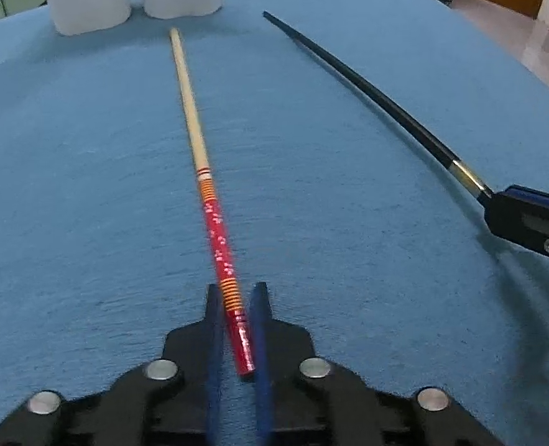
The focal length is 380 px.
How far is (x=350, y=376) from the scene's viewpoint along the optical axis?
0.260ft

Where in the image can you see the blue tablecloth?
[5, 178]

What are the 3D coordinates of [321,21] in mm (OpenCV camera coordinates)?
(41, -160, 273)

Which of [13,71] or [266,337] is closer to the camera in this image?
[266,337]

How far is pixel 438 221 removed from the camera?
15.7 cm

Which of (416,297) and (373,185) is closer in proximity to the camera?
(416,297)

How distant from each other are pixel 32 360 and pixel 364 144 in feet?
0.565

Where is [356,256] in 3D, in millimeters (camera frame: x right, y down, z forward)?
(31, 13, 143)

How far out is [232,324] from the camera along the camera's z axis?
4.78 inches

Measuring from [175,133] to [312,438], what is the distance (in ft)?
0.494

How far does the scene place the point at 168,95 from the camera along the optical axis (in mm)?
196

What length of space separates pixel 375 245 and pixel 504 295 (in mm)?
62

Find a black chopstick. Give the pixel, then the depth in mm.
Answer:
[378, 97], 196 mm

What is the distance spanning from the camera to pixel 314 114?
0.194 metres

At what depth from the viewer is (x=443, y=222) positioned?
0.157 m

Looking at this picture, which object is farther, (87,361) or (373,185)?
(373,185)

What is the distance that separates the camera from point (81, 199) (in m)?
0.148

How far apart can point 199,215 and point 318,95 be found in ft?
0.344

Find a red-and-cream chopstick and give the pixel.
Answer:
[190,122]

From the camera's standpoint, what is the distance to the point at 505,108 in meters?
0.223
